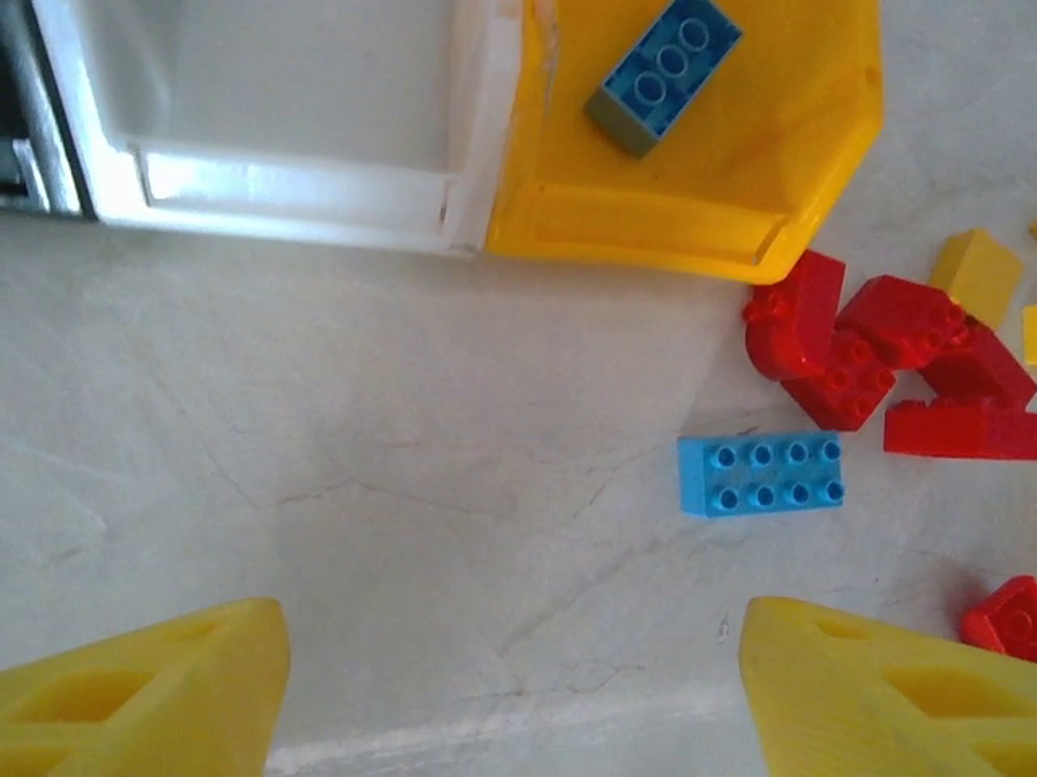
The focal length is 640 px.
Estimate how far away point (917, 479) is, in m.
0.291
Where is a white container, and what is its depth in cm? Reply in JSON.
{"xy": [300, 120], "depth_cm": 23.8}
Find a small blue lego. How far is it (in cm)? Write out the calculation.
Pixel: (754, 473)
Edge pixels: (679, 478), (839, 471)
Apparent size = sqrt((839 - 679)^2 + (478 - 471)^2) = 160 px
Actual size: about 6.6 cm
Distance = focal length * actual size / apparent size = 640 * 6.6 / 160 = 26.4 cm
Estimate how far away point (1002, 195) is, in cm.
31.6
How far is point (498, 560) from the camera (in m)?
0.244
